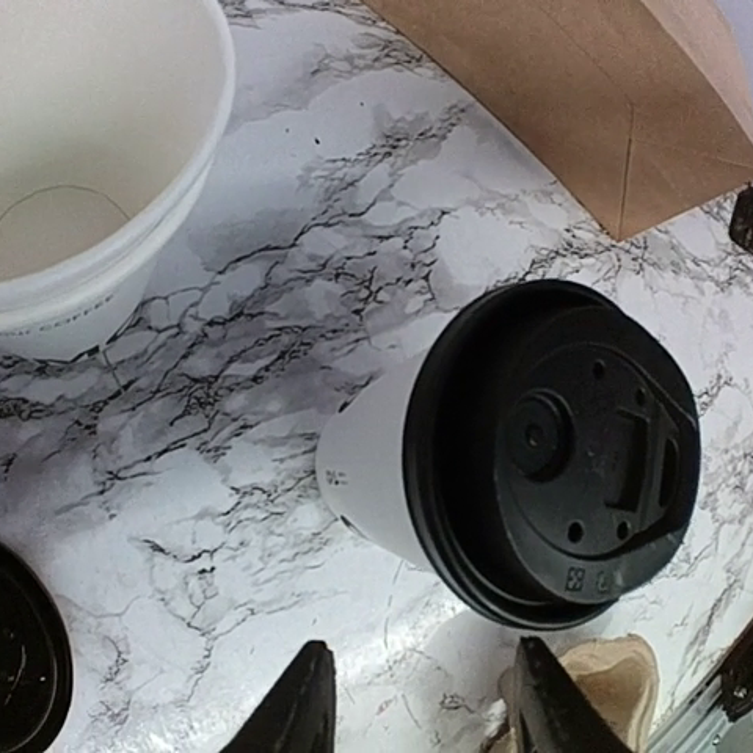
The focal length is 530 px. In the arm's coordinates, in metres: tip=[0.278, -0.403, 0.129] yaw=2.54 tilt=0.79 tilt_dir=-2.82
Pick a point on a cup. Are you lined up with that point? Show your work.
Cup: pixel (69, 118)
Where the gripper would land if lowered straight down: (269, 569)
Offset right in the image ≈ -0.087 m
Offset up in the image ≈ 0.138 m
Image right, in the arm's axes = (cos(yaw), sin(yaw)) = (cos(2.54), sin(2.54)) = (-0.824, 0.566)
Image up, in the arm's axes = (-sin(yaw), cos(yaw)) = (-0.566, -0.824)
Move = offset right × image right + offset up × image up = -0.087 × (-0.824, 0.566) + 0.138 × (-0.566, -0.824) = (-0.006, -0.163) m
Target = tip + move = (0.278, -0.403) + (-0.006, -0.163) = (0.272, -0.566) m
Distance to move = √((-0.006)² + (-0.163)²) = 0.163 m
Lined up (within 0.02 m)? 0.163 ≥ 0.02, so no
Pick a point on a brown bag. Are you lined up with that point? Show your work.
Brown bag: pixel (623, 93)
Where the gripper would land if lowered straight down: (269, 569)
Offset right in the image ≈ 0.155 m
Offset up in the image ≈ 0.234 m
Image right, in the arm's axes = (cos(yaw), sin(yaw)) = (cos(2.54), sin(2.54)) = (-0.824, 0.566)
Image up, in the arm's axes = (-sin(yaw), cos(yaw)) = (-0.566, -0.824)
Move = offset right × image right + offset up × image up = 0.155 × (-0.824, 0.566) + 0.234 × (-0.566, -0.824) = (-0.260, -0.105) m
Target = tip + move = (0.278, -0.403) + (-0.260, -0.105) = (0.018, -0.508) m
Distance to move = √((-0.260)² + (-0.105)²) = 0.280 m
Lined up (within 0.02 m)? 0.280 ≥ 0.02, so no
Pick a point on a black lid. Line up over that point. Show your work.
Black lid: pixel (551, 443)
Where the gripper would land if lowered straight down: (269, 569)
Offset right in the image ≈ 0.032 m
Offset up in the image ≈ 0.044 m
Image right, in the arm's axes = (cos(yaw), sin(yaw)) = (cos(2.54), sin(2.54)) = (-0.824, 0.566)
Image up, in the arm's axes = (-sin(yaw), cos(yaw)) = (-0.566, -0.824)
Move = offset right × image right + offset up × image up = 0.032 × (-0.824, 0.566) + 0.044 × (-0.566, -0.824) = (-0.051, -0.018) m
Target = tip + move = (0.278, -0.403) + (-0.051, -0.018) = (0.227, -0.421) m
Distance to move = √((-0.051)² + (-0.018)²) = 0.054 m
Lined up before moving (within 0.02 m)? 0.054 ≥ 0.02, so no
